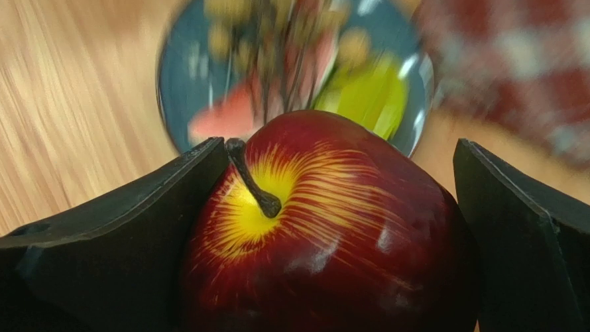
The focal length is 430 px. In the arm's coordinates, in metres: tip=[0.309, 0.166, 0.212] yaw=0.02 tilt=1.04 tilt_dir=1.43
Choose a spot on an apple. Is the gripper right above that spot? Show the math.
Apple: at (327, 244)
Where the gripper would land: (336, 152)
Error right in the picture ≈ -0.015 m
Error up in the picture ≈ -0.022 m
Picture right, in the arm's axes = (cos(yaw), sin(yaw)) = (cos(0.02), sin(0.02)) = (1.000, 0.020)
Picture up, in the arm's axes = (-sin(yaw), cos(yaw)) = (-0.020, 1.000)
Move = error right × picture right + error up × picture up = -0.015 × (1.000, 0.020) + (-0.022) × (-0.020, 1.000) = (-0.015, -0.022) m
New position = tip + move = (0.309, 0.166) + (-0.015, -0.022) = (0.294, 0.144) m
Length of the move = √((-0.015)² + (-0.022)²) = 0.027 m
Lined up (within 0.02 m)? 0.027 ≥ 0.02, so no
